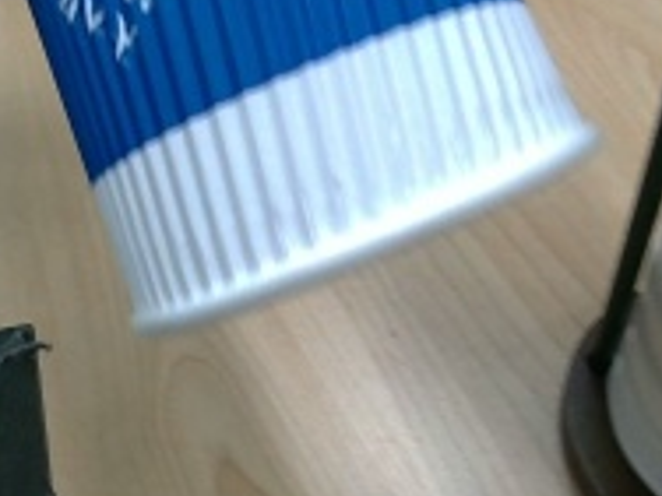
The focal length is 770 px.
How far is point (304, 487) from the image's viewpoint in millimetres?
210

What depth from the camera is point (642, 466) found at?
19.1 cm

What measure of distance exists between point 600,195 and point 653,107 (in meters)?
0.06

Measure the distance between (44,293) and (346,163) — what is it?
21.7 centimetres

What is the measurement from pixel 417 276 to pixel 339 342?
0.129ft

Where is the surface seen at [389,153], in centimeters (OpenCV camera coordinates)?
(0.6, -1.0, 8.4)

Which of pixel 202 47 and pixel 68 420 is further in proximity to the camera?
pixel 68 420

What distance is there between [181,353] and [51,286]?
0.204 ft

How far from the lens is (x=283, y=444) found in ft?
0.72

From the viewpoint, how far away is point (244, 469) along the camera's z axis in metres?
0.21

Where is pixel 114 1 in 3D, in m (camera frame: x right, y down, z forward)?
(-0.025, -0.028, 0.089)

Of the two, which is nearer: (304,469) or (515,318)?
(304,469)

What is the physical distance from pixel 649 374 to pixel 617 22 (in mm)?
246

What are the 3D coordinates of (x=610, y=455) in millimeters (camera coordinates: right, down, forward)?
(74, 55, 200)

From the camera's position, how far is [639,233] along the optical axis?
18.3 centimetres

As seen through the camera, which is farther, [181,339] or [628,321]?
[181,339]

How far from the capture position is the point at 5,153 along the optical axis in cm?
33.6

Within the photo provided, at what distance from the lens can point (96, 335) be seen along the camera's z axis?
255mm

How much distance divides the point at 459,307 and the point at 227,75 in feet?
0.60

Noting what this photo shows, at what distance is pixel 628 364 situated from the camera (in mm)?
195

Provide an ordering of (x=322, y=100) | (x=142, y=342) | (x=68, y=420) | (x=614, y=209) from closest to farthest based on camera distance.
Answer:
(x=322, y=100), (x=68, y=420), (x=142, y=342), (x=614, y=209)

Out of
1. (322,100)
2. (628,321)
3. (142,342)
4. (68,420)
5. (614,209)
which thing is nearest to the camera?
(322,100)

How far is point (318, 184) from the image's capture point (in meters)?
0.08
